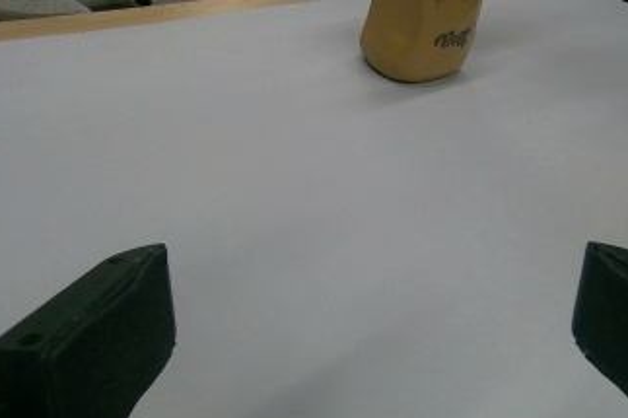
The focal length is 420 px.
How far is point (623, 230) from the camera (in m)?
0.224
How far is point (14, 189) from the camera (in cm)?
20.1
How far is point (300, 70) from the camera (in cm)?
31.3
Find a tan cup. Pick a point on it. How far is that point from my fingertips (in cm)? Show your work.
Where the fingertips would meet: pixel (365, 261), depth ~ 11.4 cm
Tan cup: pixel (418, 32), depth ~ 28.7 cm
Forward = object depth - fingertip depth = 28.7 - 11.4 = 17.3 cm
Right of the fingertips ~ 5.2 cm
Down from the fingertips ~ -14.5 cm
Total distance = sqrt(forward**2 + right**2 + down**2) = sqrt(17.3**2 + 5.2**2 + (-14.5)**2) = 23.2 cm
